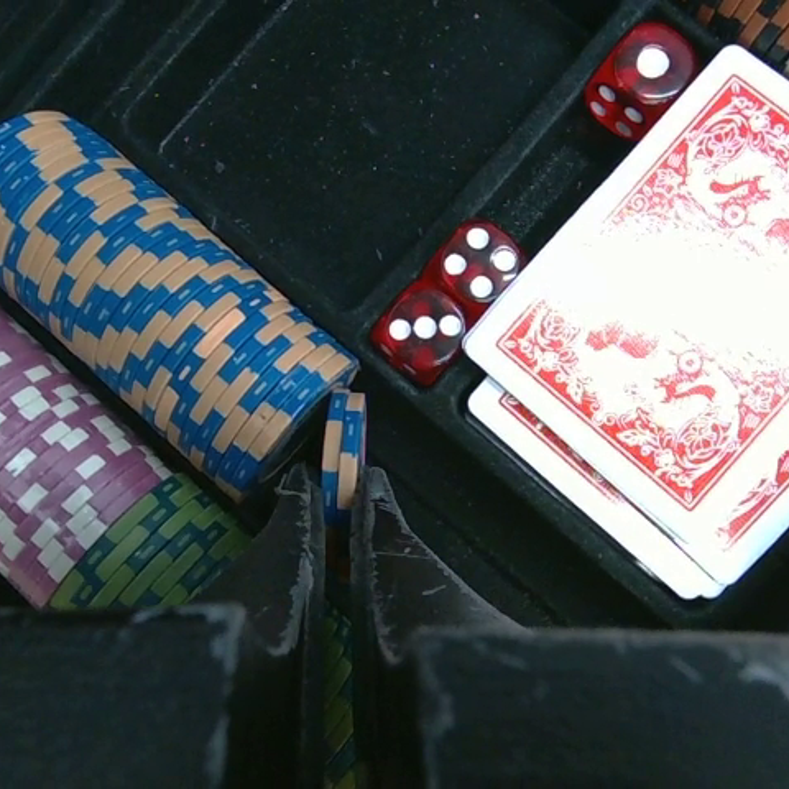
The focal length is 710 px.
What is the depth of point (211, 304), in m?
0.138
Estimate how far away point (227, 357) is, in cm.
13.5
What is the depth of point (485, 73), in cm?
16.7
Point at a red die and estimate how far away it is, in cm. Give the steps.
Position in the image: (641, 78)
Edges: (610, 53), (670, 104)
Size in the image = √((670 - 610)² + (104 - 53)²) = 79 px
Actual size ≈ 1.7 cm
Depth = focal length × actual size / size in the image = 710 × 1.7 / 79 = 15.3 cm
